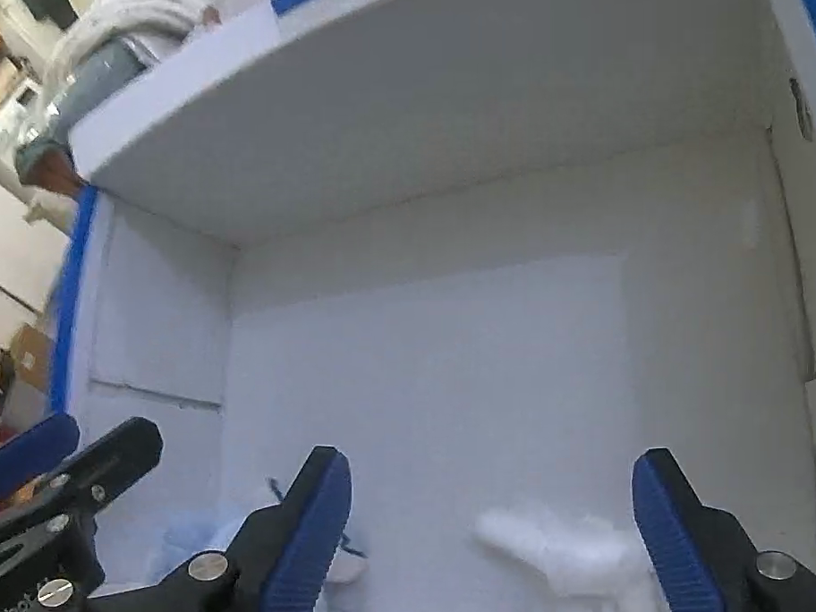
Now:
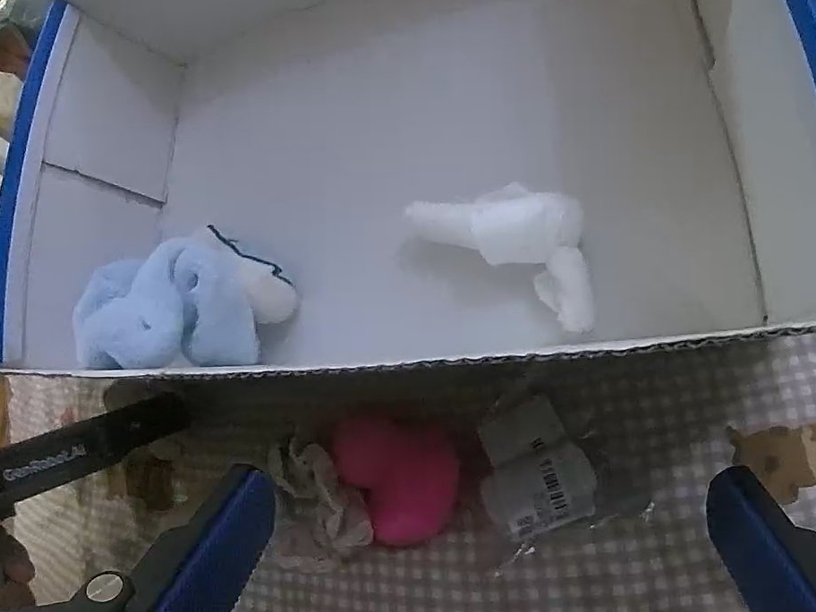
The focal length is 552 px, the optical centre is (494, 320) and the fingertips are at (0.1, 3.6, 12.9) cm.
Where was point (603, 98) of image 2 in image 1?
[690, 401]
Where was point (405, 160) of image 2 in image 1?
[475, 441]
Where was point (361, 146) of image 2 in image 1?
[429, 412]
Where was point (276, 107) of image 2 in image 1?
[336, 336]
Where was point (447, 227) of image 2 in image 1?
[518, 550]
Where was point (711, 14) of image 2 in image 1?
out of view
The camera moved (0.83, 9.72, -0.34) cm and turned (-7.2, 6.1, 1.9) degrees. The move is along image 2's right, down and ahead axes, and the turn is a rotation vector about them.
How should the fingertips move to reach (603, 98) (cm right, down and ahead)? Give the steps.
Same point in image 1: (690, 401)
Lens distortion: too large to triangulate
Depth by eye ≈ 21.8 cm
Right of the camera ≈ 4.6 cm
Down from the camera ≈ -9.4 cm
From the fingertips = (right, down, depth) − fingertips = (4.6, -9.4, 21.8) − (0.1, 3.6, 12.9) = (4.5, -13.0, 8.9) cm
Is that point where the fingertips would close? no
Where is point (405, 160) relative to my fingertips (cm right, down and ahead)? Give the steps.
Same point in image 1: (475, 441)
Lens distortion: small
Without the rotation = (475, 441) rotated by (7.2, -6.1, -1.9) degrees = (419, 372)
Shift in y = 372 − 160 = 212 px
Pixels from centre = 372 − 320 = 52 px
Depth = (focal length × move down − pixels from centre × move ahead) / shift = (552 × 9.72 − 52 × (-0.34)) / 212 = (5365.44 − (-17.68)) / 212 = 5383.12 / 212 = 25.4 cm
Right of the camera ≈ -4.3 cm
Down from the camera ≈ -7.6 cm
From the fingertips = (right, down, depth) − fingertips = (-4.3, -7.6, 25.4) − (0.1, 3.6, 12.9) = (-4.4, -11.2, 12.5) cm
Is that point where the fingertips would close? no
